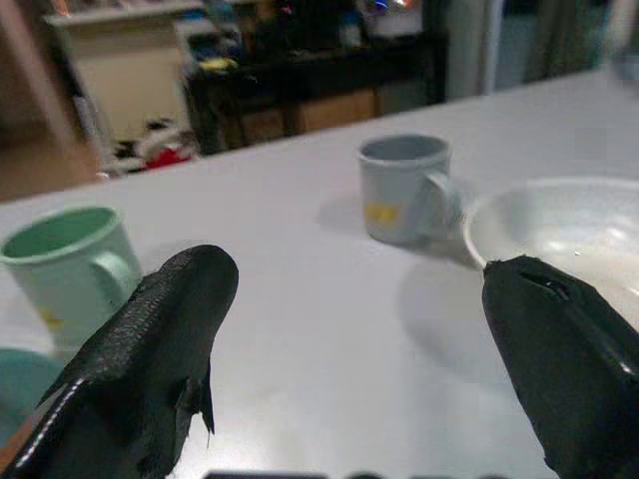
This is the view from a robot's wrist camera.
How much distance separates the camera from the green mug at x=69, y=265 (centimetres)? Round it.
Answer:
25 centimetres
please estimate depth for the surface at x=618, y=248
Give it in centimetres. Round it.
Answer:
27 centimetres
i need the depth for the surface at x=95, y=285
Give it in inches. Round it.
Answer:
10 inches
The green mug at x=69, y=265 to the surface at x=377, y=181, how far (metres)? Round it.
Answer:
0.22 metres
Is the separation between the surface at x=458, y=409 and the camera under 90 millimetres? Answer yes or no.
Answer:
no
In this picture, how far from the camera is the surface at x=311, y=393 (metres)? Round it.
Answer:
0.23 metres
